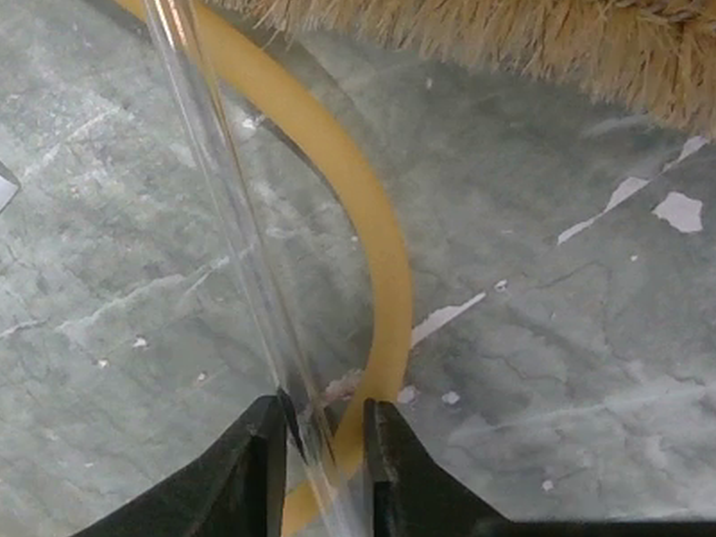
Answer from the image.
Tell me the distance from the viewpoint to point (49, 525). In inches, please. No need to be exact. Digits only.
6

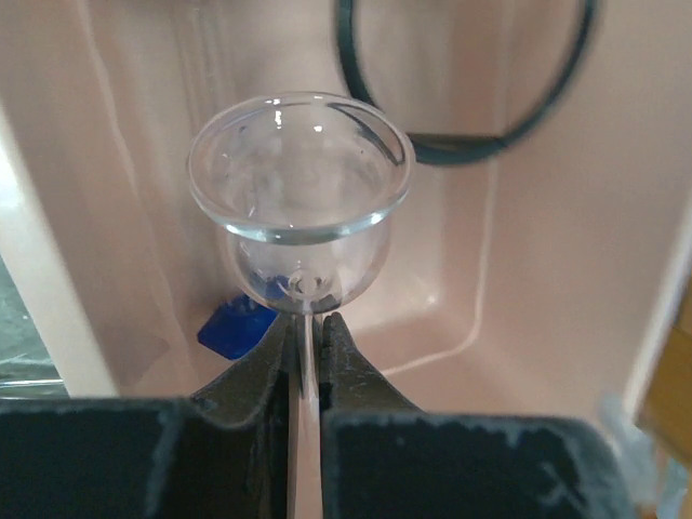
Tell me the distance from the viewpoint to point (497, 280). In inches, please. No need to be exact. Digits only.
11

